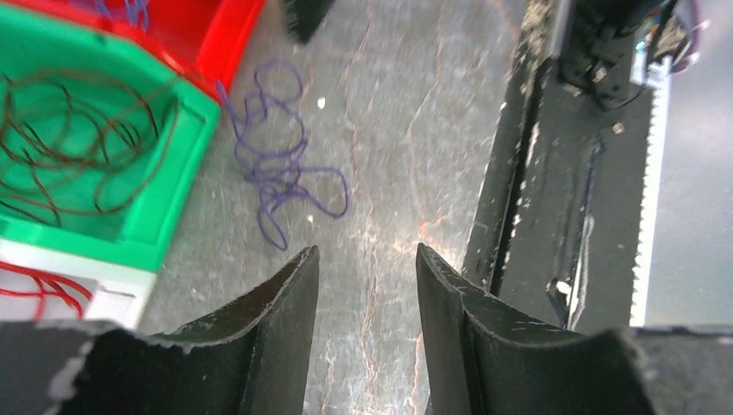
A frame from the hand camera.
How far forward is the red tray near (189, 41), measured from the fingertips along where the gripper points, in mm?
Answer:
The red tray near (189, 41) is 216 millimeters ahead.
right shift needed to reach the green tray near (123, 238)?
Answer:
no
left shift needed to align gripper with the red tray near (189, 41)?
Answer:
yes
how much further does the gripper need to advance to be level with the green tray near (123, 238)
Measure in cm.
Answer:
4.5 centimeters from the fingertips.
